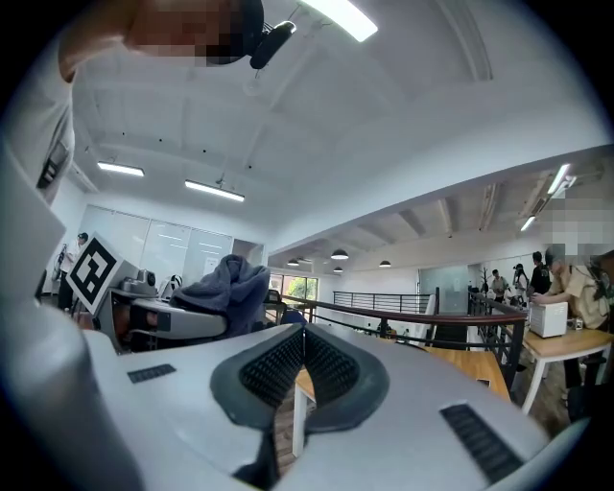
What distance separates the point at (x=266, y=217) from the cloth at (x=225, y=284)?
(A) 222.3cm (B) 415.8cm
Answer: (B) 415.8cm
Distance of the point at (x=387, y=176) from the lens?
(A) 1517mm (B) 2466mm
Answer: (A) 1517mm
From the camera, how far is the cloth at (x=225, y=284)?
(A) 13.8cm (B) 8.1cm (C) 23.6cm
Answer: (A) 13.8cm
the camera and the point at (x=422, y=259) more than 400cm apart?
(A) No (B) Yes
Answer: (B) Yes
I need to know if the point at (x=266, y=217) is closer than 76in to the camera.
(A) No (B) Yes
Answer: (A) No
